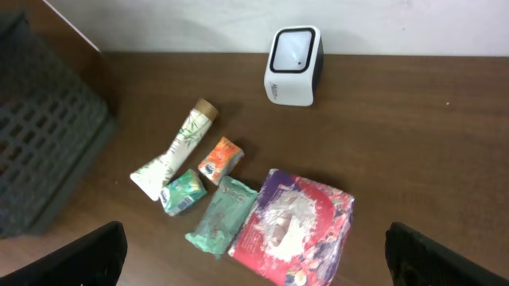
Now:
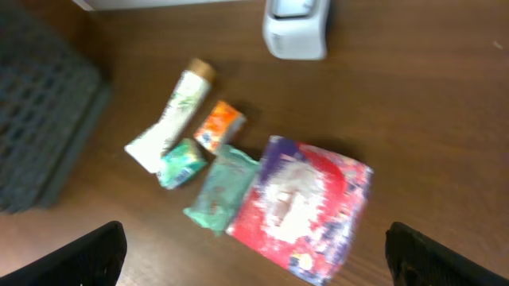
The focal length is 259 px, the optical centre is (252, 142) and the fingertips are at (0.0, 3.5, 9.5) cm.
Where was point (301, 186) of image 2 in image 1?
[296, 211]
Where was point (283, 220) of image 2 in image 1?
[280, 241]
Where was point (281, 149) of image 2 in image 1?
[279, 180]
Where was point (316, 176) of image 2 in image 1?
[308, 203]
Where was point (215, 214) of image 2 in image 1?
[216, 238]
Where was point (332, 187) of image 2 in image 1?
[323, 213]
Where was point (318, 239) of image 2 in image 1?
[311, 258]
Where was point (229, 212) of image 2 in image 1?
[228, 237]
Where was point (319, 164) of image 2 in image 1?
[311, 193]
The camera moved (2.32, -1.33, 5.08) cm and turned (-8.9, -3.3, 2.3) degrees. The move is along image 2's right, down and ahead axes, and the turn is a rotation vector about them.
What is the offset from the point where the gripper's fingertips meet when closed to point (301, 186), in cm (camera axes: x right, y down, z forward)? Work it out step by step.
Match in image 1: (296, 211)
Lens distortion: small
Corrected for the turn = (296, 211) rotated by (8.9, 3.3, -2.3) degrees = (312, 168)
Parallax in y = 168 - 186 = -18 px
Pixels from centre = 168 - 142 = 26 px
Depth = (focal length · move down - pixels from centre · move ahead) / parallax = (259 · (-1.33) - 26 · 5.08) / (-18) = (-344.47 - 132.08) / (-18) = -476.55 / (-18) = 26.5 cm
Right of the camera = (x - centre x) · depth / focal length = (301 - 252) · 26.5 / 259 = 5.0 cm
Down from the camera = (y - centre y) · depth / focal length = (186 - 142) · 26.5 / 259 = 4.5 cm
From the fingertips = (right, down, depth) - fingertips = (5.0, 4.5, 26.5) - (0.0, 3.5, 9.5) = (5.0, 1.0, 17.0) cm
Is that point where the fingertips would close? no
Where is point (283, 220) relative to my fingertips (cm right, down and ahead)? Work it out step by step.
Match in image 1: (280, 241)
Lens distortion: small
Corrected for the turn = (280, 241) rotated by (8.9, 3.3, -2.3) degrees = (297, 196)
Parallax in y = 196 - 220 = -24 px
Pixels from centre = 196 - 142 = 54 px
Depth = (focal length · move down - pixels from centre · move ahead) / parallax = (259 · (-1.33) - 54 · 5.08) / (-24) = (-344.47 - 274.32) / (-24) = -618.79 / (-24) = 25.8 cm
Right of the camera = (x - centre x) · depth / focal length = (283 - 252) · 25.8 / 259 = 3.1 cm
Down from the camera = (y - centre y) · depth / focal length = (220 - 142) · 25.8 / 259 = 7.8 cm
From the fingertips = (right, down, depth) - fingertips = (3.1, 7.8, 25.8) - (0.0, 3.5, 9.5) = (3.1, 4.3, 16.3) cm
Is that point where the fingertips would close? no
